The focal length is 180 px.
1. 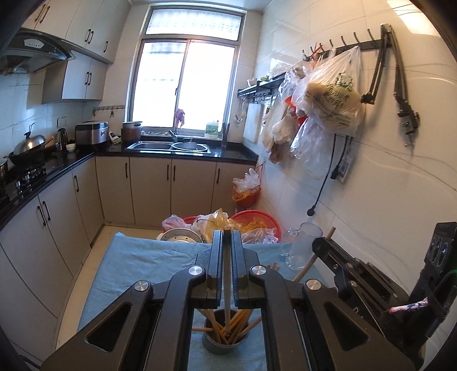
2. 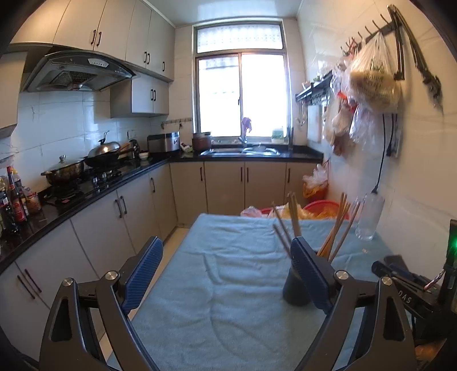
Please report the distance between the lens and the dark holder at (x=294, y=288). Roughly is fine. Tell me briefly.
I'd say 28 cm.

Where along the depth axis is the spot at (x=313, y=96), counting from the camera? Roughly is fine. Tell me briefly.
About 132 cm.

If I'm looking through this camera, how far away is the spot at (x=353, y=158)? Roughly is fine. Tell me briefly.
Estimated at 84 cm.

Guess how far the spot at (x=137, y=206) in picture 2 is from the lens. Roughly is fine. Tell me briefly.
That's 115 cm.

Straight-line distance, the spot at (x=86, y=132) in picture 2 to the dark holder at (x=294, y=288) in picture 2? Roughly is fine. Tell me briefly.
~169 cm

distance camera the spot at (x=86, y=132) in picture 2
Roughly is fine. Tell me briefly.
Somewhere near 107 cm.

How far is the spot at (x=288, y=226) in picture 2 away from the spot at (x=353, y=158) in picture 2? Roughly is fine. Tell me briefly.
The distance is about 68 cm.

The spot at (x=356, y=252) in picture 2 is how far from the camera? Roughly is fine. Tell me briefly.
Estimated at 41 cm.

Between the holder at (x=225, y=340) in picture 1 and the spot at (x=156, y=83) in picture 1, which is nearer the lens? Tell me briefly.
That's the holder at (x=225, y=340) in picture 1.

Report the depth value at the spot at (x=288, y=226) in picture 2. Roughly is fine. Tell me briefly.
58 cm or so.

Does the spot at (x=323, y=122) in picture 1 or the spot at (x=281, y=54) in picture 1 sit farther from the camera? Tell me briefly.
My answer is the spot at (x=281, y=54) in picture 1.

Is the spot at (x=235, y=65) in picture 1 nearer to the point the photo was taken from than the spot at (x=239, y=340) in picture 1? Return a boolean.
false

